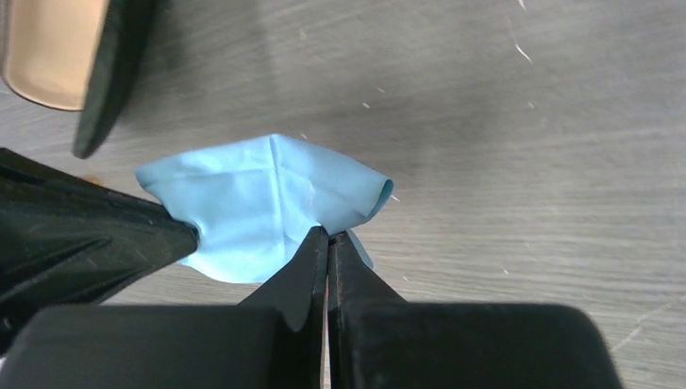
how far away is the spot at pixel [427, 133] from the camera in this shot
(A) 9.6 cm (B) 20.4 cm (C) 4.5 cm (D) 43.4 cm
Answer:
(B)
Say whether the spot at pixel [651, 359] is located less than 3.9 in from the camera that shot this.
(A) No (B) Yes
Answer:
(A)
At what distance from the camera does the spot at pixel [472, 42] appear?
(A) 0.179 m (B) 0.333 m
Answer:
(A)
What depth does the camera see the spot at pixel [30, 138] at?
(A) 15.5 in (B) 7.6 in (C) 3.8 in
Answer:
(A)
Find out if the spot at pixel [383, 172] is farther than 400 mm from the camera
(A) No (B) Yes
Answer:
(A)
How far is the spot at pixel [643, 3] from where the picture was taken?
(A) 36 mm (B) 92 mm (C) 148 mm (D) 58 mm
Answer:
(C)
